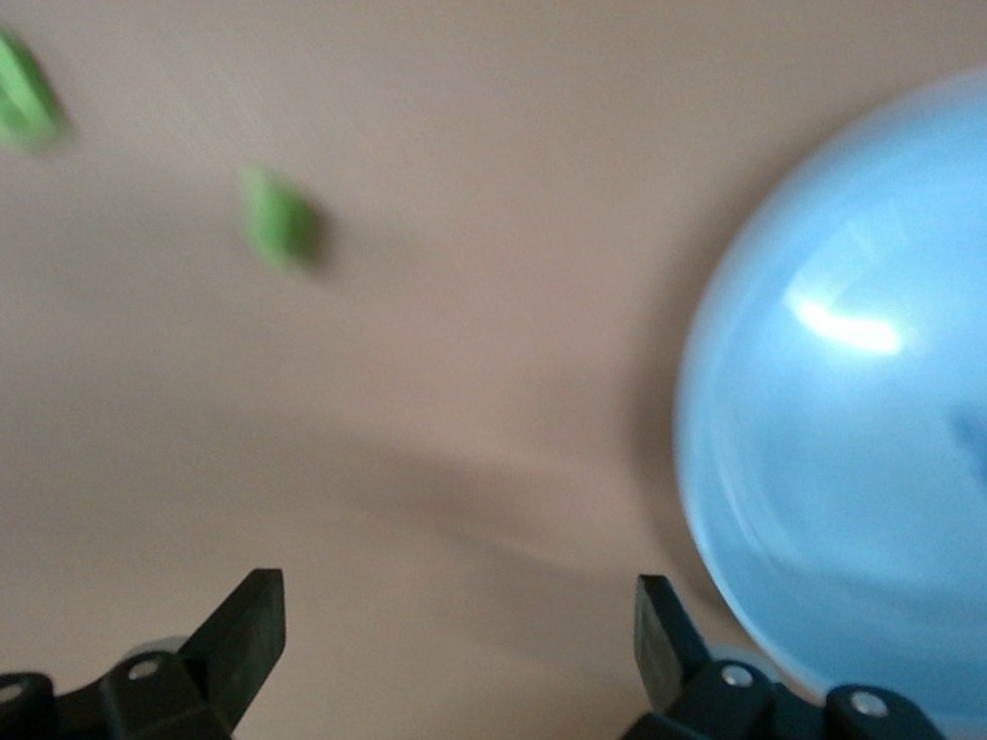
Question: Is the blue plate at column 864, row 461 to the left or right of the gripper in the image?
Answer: Right.

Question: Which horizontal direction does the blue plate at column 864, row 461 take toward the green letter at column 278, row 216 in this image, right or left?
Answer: Left.

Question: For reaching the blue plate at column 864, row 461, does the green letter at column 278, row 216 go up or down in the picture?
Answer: Down.

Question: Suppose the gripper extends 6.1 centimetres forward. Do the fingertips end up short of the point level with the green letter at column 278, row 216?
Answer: No.

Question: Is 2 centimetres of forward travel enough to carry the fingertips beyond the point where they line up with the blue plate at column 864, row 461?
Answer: No.

